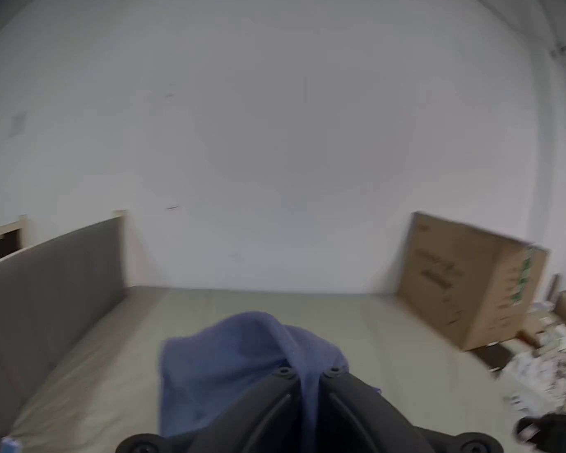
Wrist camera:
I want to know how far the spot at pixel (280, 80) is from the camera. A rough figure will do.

100 centimeters.

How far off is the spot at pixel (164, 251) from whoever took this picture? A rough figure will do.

106 centimeters.

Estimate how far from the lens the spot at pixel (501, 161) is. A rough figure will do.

117 centimeters.

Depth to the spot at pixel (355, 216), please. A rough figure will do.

114 centimeters.

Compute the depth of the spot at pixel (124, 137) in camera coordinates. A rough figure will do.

95 centimeters.

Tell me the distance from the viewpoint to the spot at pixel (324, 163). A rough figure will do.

108 centimeters.

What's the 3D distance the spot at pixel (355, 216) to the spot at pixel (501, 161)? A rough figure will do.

129 centimeters.

